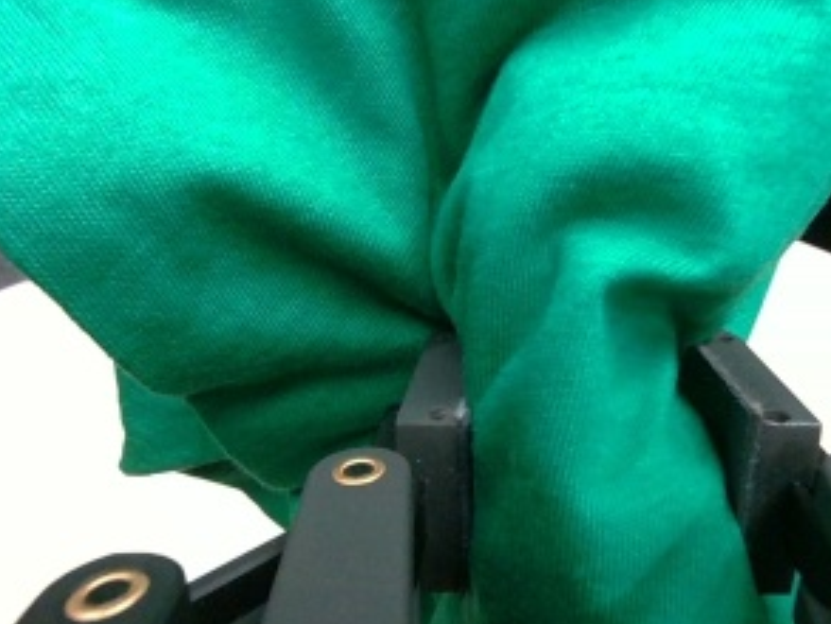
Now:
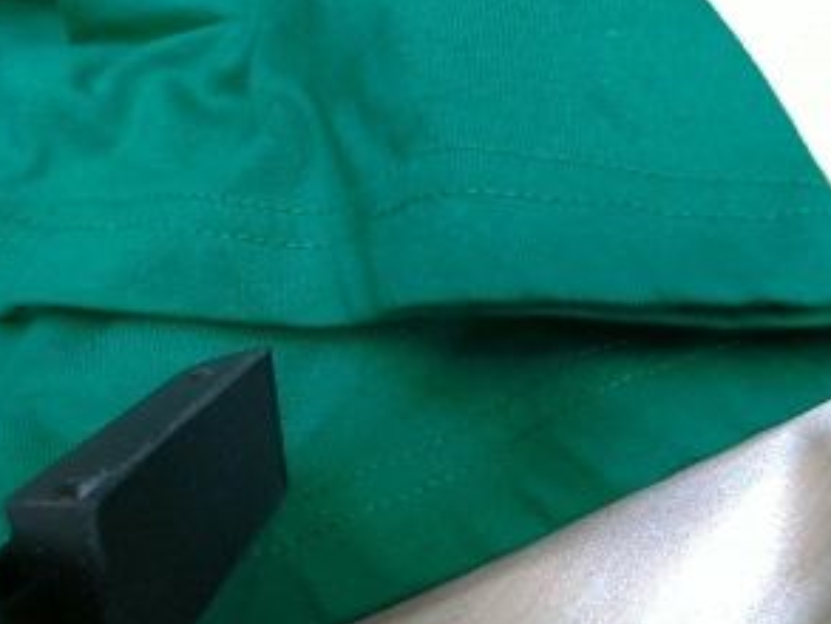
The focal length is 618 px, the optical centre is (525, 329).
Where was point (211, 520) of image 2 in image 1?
on the gripper
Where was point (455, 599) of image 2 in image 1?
out of view
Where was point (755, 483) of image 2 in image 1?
out of view
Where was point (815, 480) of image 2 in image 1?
out of view
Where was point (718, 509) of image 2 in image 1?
out of view
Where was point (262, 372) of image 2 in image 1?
on the gripper
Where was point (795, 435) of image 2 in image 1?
out of view
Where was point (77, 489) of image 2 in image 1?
on the gripper
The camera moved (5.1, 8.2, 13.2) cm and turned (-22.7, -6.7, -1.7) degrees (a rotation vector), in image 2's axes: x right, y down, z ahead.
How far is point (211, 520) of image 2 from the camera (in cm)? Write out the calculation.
Match in image 1: it moves with the camera, so can't triangulate
Depth ≈ 6.5 cm
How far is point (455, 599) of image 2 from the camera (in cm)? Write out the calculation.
Match in image 1: out of view, so can't triangulate
Depth ≈ 9.0 cm
